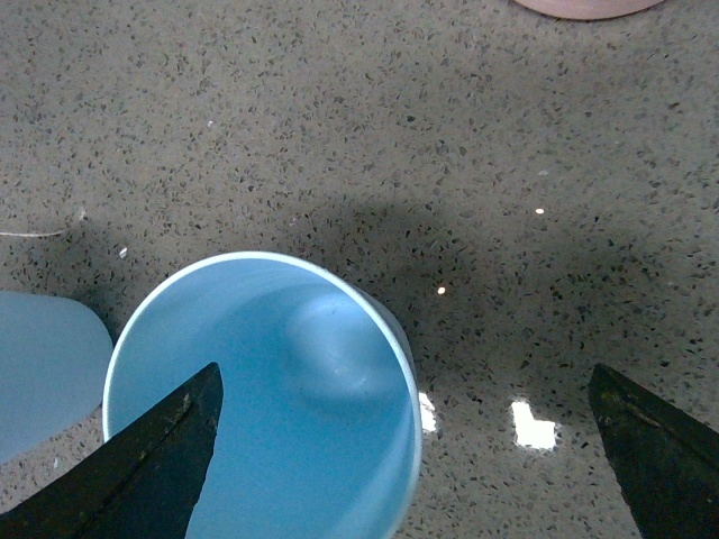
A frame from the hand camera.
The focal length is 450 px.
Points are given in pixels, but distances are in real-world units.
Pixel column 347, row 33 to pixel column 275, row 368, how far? 139 mm
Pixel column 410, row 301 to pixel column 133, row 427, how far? 113 mm
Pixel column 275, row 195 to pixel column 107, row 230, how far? 83 mm
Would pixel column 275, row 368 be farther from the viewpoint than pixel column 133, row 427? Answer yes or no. Yes
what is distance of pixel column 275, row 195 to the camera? 185 mm
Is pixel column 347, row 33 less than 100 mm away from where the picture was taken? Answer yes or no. No
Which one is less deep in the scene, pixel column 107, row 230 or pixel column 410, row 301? Pixel column 410, row 301
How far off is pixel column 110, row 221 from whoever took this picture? 202 mm
